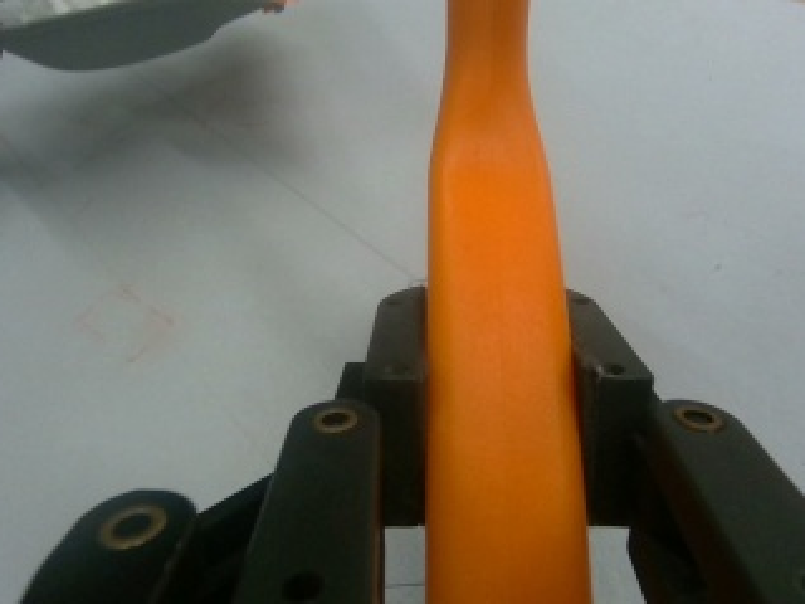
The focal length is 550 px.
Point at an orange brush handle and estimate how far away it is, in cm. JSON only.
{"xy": [506, 514], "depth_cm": 7.3}
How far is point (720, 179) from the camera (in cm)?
25.0
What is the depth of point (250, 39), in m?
0.378
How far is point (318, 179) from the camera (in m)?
0.283
